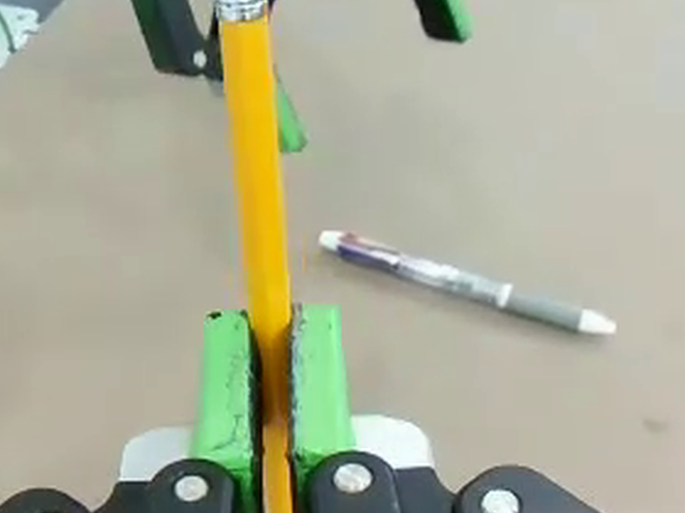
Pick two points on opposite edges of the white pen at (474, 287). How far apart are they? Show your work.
Actual size ~ 14.3 cm
Edge pixels: (319, 238), (614, 332)
Size in the image = sqrt((614 - 319)**2 + (332 - 238)**2) = 310 px
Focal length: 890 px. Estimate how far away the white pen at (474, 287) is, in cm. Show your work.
Distance = focal length * actual size / size in the image = 890 * 14.3 / 310 = 41.1 cm
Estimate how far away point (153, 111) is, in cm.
50.2
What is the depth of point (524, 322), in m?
0.386
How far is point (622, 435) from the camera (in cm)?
34.0
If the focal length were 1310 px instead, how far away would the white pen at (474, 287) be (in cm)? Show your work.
Distance = focal length * actual size / size in the image = 1310 * 14.3 / 310 = 60.4 cm
